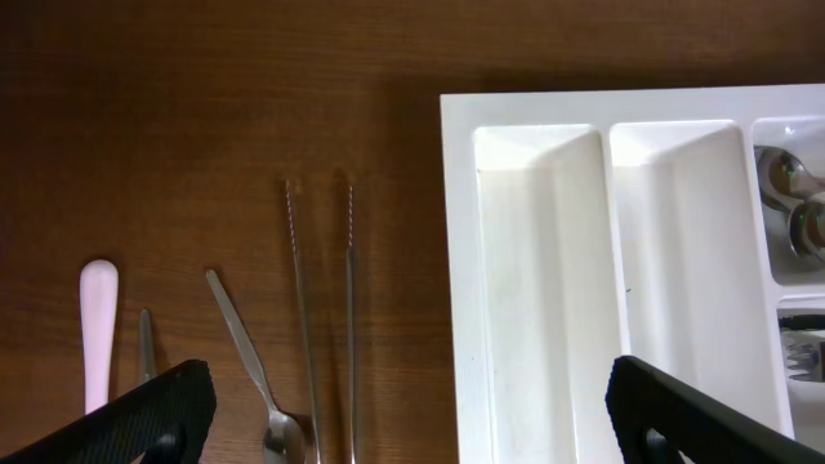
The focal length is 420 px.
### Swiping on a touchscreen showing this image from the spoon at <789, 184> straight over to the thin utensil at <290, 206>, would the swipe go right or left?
left

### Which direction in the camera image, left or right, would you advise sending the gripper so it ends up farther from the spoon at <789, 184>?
left

